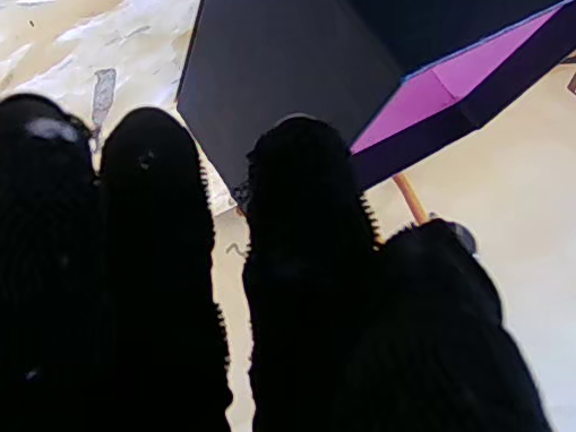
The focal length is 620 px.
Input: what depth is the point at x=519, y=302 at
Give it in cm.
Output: 59.2
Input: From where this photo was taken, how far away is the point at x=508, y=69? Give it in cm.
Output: 27.5
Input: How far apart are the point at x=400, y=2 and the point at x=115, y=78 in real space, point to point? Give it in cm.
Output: 11.5
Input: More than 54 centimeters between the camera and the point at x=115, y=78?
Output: no
